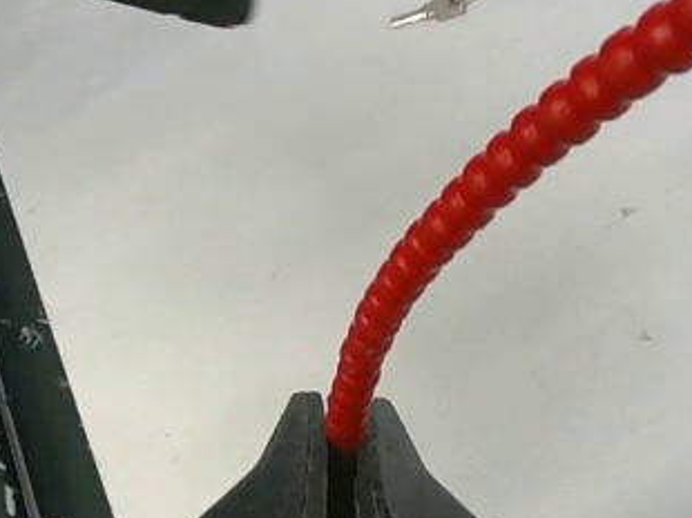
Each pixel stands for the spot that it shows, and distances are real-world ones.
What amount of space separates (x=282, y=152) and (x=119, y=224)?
0.313 feet

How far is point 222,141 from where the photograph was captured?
0.478 m

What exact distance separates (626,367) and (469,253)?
88 millimetres

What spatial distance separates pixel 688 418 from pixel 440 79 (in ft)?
0.701

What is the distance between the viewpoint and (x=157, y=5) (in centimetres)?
17.1

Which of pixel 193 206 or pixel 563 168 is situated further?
pixel 193 206

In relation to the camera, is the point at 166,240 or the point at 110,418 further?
the point at 166,240

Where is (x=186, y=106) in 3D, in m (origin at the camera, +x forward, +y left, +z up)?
(0.499, 0.090, 0.086)

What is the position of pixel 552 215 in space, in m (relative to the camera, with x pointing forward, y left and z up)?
(0.396, -0.093, 0.019)

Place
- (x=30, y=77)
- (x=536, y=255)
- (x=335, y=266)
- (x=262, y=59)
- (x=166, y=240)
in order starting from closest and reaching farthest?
(x=536, y=255) → (x=335, y=266) → (x=166, y=240) → (x=262, y=59) → (x=30, y=77)

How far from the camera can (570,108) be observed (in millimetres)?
81

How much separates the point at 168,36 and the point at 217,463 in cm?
27.6

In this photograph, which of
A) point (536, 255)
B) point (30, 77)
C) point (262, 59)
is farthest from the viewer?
point (30, 77)

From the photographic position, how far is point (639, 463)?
330 mm

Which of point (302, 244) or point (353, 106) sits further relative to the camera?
point (353, 106)

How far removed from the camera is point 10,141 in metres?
0.529

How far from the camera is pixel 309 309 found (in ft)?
1.337

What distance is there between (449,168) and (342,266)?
0.232ft

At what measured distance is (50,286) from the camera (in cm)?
46.0

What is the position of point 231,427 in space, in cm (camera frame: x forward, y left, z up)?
(38.8, 5.1, -7.6)

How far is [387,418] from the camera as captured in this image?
0.130 m

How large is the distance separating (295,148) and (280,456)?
0.359 meters

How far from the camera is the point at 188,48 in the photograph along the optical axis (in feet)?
1.720
